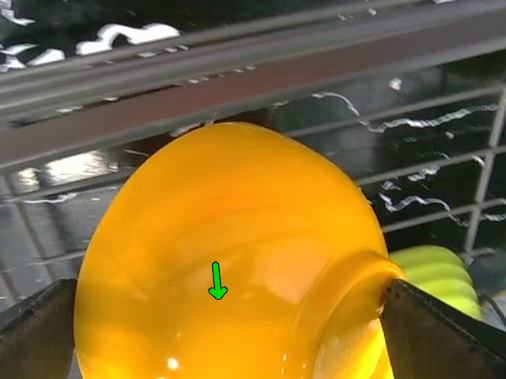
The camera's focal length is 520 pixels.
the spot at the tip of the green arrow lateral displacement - 0.2 cm to the left.
